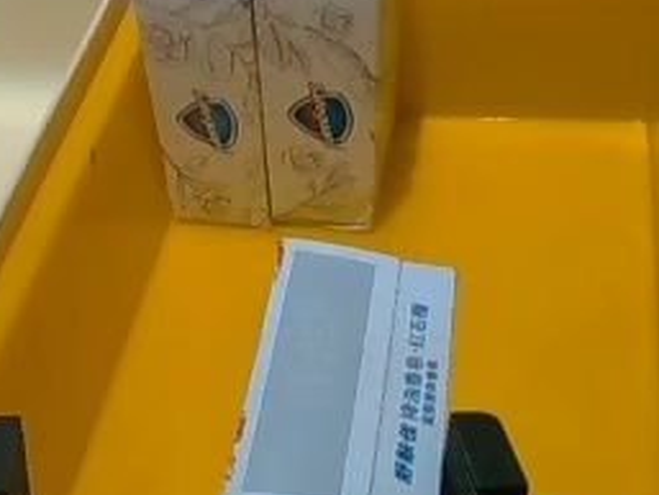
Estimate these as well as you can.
the spot at (334, 216) or the spot at (67, 173) farther away - The spot at (334, 216).
distance from camera to the spot at (126, 188) - 310 millimeters.
camera range to the spot at (244, 229) - 348 millimeters.
